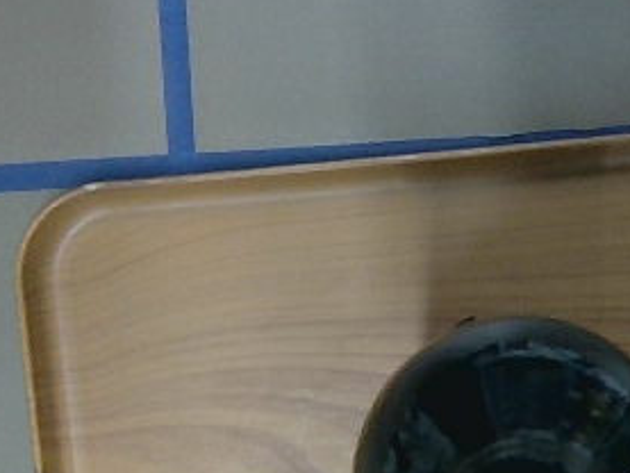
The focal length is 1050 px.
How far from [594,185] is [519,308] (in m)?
0.051

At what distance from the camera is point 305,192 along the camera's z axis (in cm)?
38.1

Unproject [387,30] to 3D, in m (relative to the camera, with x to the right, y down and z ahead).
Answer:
(0.026, -0.073, 0.381)

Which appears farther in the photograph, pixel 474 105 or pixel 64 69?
pixel 64 69

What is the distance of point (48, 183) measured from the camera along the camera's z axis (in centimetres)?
39.9

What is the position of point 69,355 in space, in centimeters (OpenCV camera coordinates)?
(-8.7, 4.3, 39.3)

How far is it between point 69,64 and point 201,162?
5.9 centimetres

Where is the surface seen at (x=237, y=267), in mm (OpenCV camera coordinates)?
(-27, 11, 384)

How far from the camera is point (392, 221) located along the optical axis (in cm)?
37.6

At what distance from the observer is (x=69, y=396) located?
0.392 metres

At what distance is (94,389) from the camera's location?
0.391 meters

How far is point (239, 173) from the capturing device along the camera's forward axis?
375 mm

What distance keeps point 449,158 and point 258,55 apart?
79mm

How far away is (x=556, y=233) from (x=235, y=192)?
0.377 feet

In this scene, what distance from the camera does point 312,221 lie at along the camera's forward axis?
1.248 ft

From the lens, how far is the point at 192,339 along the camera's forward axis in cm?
38.6

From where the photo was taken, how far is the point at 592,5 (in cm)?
37.0

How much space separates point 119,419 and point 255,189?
0.096m

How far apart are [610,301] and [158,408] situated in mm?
167

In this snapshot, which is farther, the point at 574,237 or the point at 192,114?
the point at 192,114

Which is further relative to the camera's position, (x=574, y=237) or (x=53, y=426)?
(x=53, y=426)
